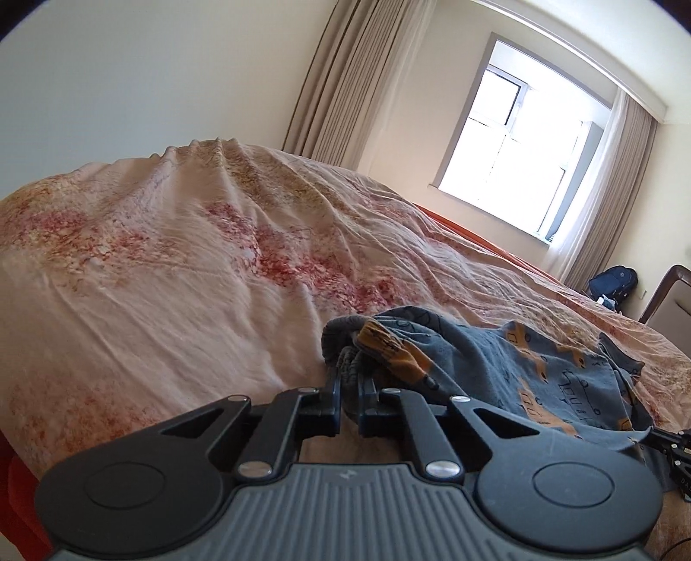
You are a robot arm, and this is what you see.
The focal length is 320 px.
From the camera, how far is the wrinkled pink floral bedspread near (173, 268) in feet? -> 0.7
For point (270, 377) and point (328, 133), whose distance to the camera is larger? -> point (328, 133)
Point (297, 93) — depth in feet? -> 7.3
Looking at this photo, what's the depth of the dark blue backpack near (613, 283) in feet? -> 6.3
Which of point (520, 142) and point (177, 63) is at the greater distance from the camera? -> point (520, 142)
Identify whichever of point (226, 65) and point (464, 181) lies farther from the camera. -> point (464, 181)
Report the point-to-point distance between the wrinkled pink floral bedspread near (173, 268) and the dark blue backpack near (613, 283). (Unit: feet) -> 9.3
